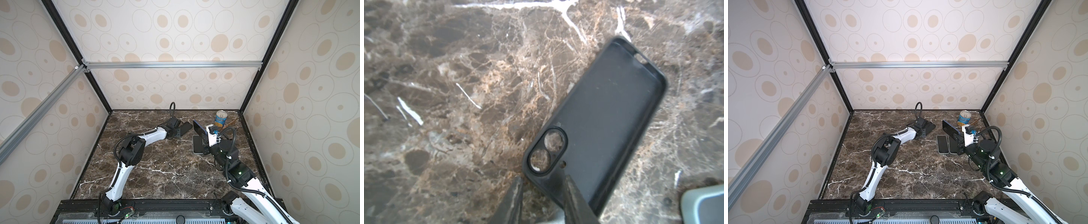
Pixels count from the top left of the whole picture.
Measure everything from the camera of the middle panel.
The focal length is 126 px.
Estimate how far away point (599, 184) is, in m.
0.10
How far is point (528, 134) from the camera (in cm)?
10.5
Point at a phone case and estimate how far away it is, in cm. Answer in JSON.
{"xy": [607, 116], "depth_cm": 11.4}
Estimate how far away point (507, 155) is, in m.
0.10
